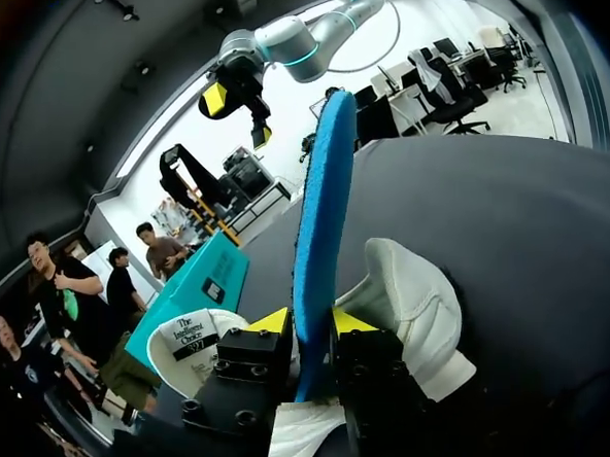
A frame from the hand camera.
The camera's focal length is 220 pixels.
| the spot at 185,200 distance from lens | 2.18 metres |
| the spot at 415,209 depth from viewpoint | 0.31 metres |
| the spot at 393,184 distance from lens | 0.43 metres |
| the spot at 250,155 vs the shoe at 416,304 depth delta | 2.40 metres |
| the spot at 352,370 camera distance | 0.07 metres |
